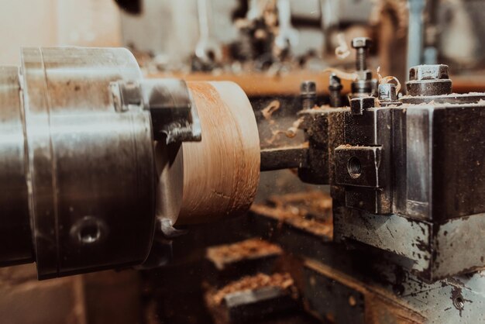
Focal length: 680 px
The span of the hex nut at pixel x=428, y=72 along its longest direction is 2.7 cm.
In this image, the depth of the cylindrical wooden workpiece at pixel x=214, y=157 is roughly 46.4 cm.
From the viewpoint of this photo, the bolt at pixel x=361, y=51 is 55.2 cm away.
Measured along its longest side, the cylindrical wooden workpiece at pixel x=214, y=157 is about 10.0 cm.
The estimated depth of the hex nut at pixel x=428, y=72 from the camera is 48.1 cm.
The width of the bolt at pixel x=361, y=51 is 1.2 cm.
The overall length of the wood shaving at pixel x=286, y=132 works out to 3.6 cm.
